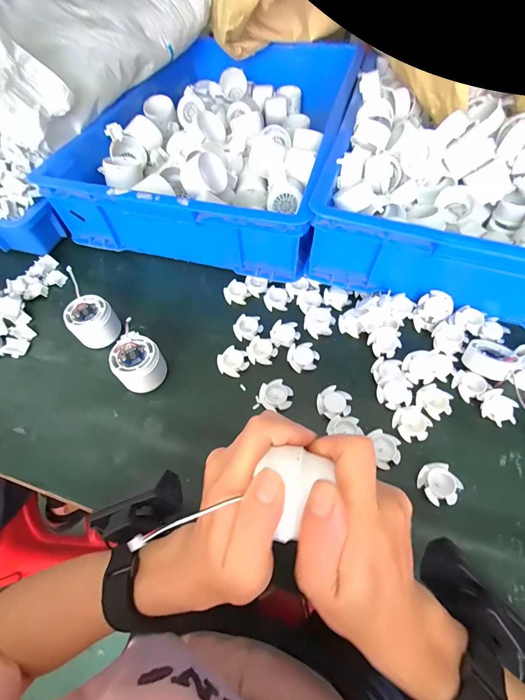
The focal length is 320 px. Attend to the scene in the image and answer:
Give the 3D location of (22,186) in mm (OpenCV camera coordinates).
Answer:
(-367, -249, 491)

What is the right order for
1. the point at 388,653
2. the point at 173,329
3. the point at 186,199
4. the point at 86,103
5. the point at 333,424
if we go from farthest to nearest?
the point at 86,103 → the point at 173,329 → the point at 186,199 → the point at 333,424 → the point at 388,653

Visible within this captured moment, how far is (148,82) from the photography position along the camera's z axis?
2.027ft

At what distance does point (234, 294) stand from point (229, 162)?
0.774 feet

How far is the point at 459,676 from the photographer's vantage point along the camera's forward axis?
0.173 metres

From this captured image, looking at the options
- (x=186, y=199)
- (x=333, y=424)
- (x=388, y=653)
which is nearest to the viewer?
(x=388, y=653)

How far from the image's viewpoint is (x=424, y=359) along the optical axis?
0.407 metres

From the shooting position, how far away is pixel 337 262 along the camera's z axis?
0.451 meters

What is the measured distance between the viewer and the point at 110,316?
0.434 metres

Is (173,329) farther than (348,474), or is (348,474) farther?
(173,329)

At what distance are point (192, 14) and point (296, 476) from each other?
88.0 centimetres

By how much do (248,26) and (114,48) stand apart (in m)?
0.261

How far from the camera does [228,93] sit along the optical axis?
71.6cm

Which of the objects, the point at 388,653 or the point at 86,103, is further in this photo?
the point at 86,103

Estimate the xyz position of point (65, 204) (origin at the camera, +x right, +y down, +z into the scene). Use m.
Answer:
(-0.304, -0.225, 0.497)

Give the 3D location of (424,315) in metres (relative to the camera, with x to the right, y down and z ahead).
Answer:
(0.225, -0.048, 0.446)

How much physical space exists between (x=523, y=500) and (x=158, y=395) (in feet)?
1.402

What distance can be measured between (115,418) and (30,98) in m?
0.478

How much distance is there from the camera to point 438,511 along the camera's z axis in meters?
0.334

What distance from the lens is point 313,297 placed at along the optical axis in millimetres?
479

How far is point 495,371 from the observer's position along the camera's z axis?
384 millimetres

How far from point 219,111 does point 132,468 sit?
0.669 m

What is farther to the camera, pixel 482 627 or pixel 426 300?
pixel 426 300
